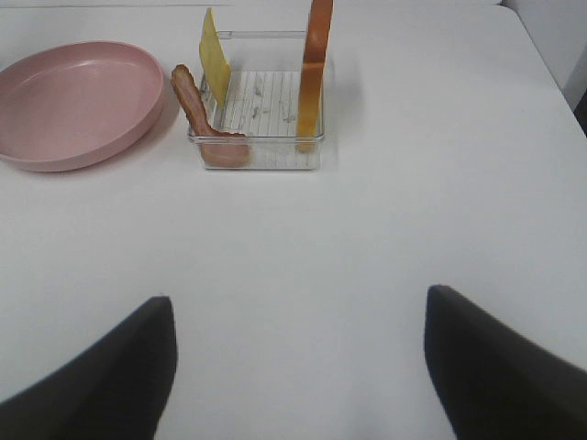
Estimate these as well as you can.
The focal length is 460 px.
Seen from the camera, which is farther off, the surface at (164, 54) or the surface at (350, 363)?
The surface at (164, 54).
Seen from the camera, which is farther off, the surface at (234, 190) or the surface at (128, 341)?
The surface at (234, 190).
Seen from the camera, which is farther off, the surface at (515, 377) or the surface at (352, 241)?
The surface at (352, 241).
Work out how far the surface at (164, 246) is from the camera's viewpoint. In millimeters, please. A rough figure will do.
About 413 mm.
